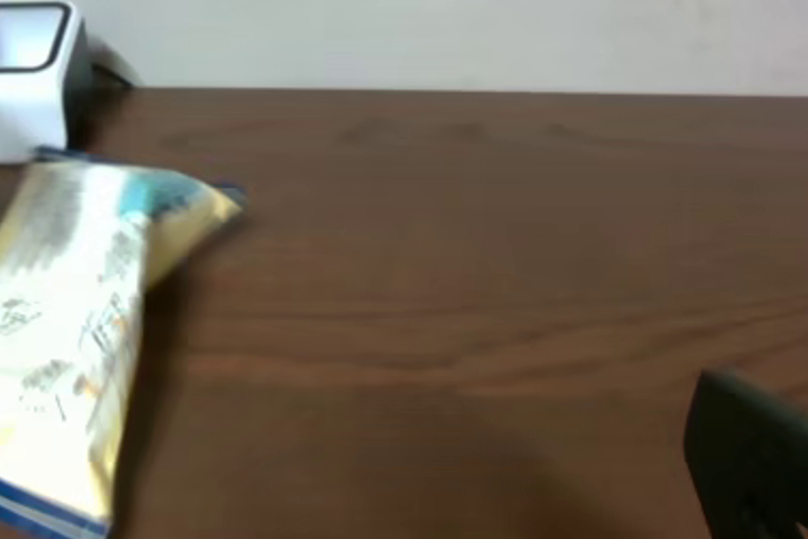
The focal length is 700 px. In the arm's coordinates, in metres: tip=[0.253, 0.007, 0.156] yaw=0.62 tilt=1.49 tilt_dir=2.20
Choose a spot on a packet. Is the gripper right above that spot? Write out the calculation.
Packet: pixel (48, 345)
Where the gripper would land: below the picture
Offset right in the picture ≈ -0.113 m
Offset up in the picture ≈ 0.150 m
Picture right, in the arm's axes = (cos(yaw), sin(yaw)) = (cos(0.62), sin(0.62)) = (0.814, 0.581)
Picture up, in the arm's axes = (-sin(yaw), cos(yaw)) = (-0.581, 0.814)
Move = offset right * picture right + offset up * picture up = -0.113 * (0.814, 0.581) + 0.150 * (-0.581, 0.814) = (-0.179, 0.056) m
Target = tip + move = (0.253, 0.007) + (-0.179, 0.056) = (0.074, 0.063) m
Length of the move = sqrt((-0.179)^2 + 0.056^2) = 0.188 m
Lined up (within 0.02 m)? 0.188 >= 0.02, so no
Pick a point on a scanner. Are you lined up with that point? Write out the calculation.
Scanner: pixel (9, 82)
Where the gripper would land: below the picture
Offset right in the picture ≈ -0.216 m
Offset up in the picture ≈ 0.380 m
Picture right, in the arm's axes = (cos(yaw), sin(yaw)) = (cos(0.62), sin(0.62)) = (0.814, 0.581)
Picture up, in the arm's axes = (-sin(yaw), cos(yaw)) = (-0.581, 0.814)
Move = offset right * picture right + offset up * picture up = -0.216 * (0.814, 0.581) + 0.380 * (-0.581, 0.814) = (-0.397, 0.184) m
Target = tip + move = (0.253, 0.007) + (-0.397, 0.184) = (-0.144, 0.191) m
Length of the move = sqrt((-0.397)^2 + 0.184^2) = 0.438 m
Lined up (within 0.02 m)? 0.438 >= 0.02, so no
